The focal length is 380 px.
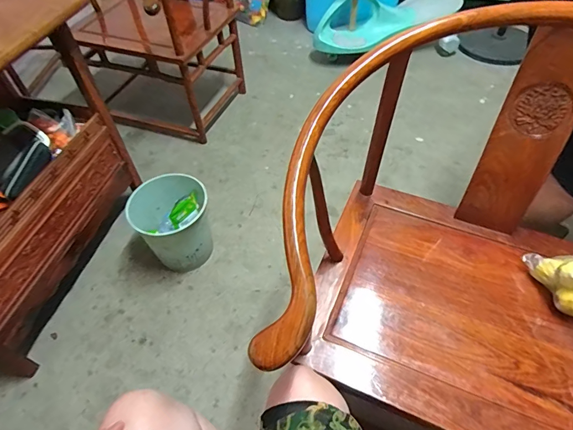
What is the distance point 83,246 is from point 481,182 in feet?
3.636

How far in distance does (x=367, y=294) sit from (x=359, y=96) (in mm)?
1201

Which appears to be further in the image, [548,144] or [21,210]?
[21,210]

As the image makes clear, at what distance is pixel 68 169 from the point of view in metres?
1.042

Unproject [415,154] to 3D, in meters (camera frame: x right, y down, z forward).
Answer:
(0.509, -0.239, 1.487)

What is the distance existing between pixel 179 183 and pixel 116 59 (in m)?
0.786

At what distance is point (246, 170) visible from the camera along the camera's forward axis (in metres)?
1.476

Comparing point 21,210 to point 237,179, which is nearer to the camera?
point 21,210

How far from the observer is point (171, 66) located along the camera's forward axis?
1495mm

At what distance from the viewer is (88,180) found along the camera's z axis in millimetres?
1115

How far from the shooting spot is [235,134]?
5.226 ft

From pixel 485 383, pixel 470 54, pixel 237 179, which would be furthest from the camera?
pixel 470 54

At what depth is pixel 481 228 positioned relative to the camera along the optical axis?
807 mm

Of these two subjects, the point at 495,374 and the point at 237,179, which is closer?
the point at 495,374

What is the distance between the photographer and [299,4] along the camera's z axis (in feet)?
6.778

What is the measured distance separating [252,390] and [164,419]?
1.525 feet

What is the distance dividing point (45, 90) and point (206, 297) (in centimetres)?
140.2

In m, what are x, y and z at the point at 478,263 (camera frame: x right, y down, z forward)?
(0.382, 0.097, 0.752)

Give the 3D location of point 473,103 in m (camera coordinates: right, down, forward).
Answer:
(0.834, -0.496, 1.682)

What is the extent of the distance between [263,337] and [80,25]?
144.8 centimetres

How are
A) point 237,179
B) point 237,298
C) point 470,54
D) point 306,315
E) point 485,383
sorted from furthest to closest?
point 470,54
point 237,179
point 237,298
point 485,383
point 306,315

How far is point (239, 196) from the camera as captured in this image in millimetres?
1393

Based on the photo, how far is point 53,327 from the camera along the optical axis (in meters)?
1.119
